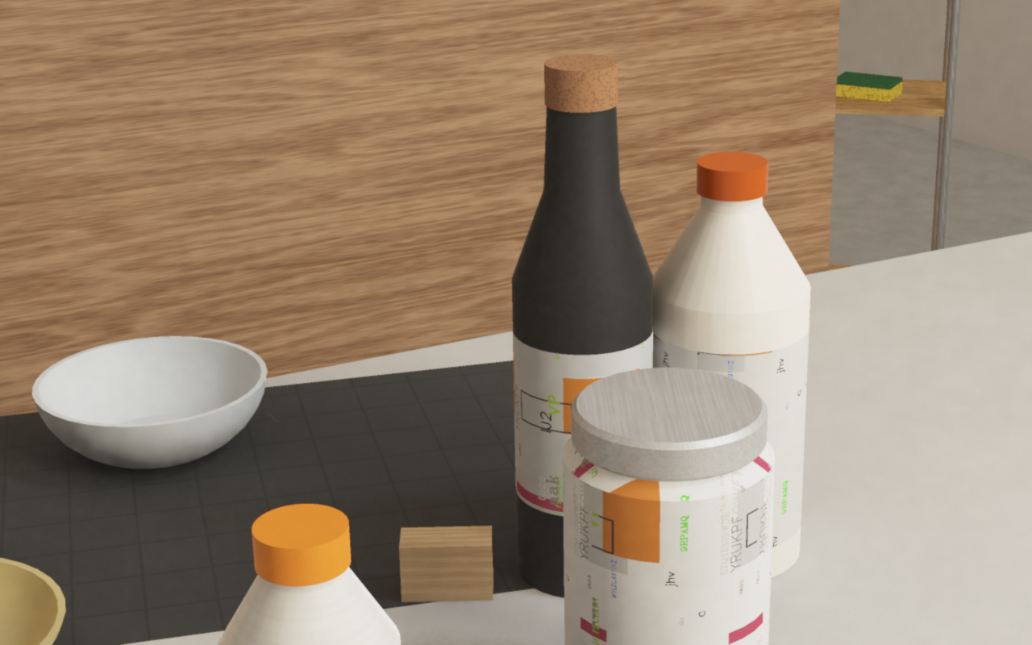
How far away from the viewer does the bottle located at (572, 298) sit?
approximately 0.755 m
How far away from the viewer does the bowl located at (151, 397) sit?
approximately 0.993 m
How far away from the viewer does the jar located at (667, 511) sit?
approximately 0.639 m
How far away from the viewer does the block located at (446, 563) sit?
approximately 0.799 m
How far away from the viewer does pixel (909, 322) sit?
approximately 1.105 m
